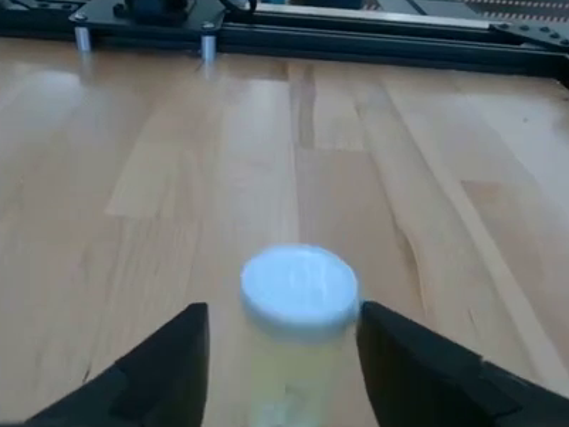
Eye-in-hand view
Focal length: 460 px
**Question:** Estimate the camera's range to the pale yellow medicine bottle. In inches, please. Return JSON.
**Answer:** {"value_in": 4}

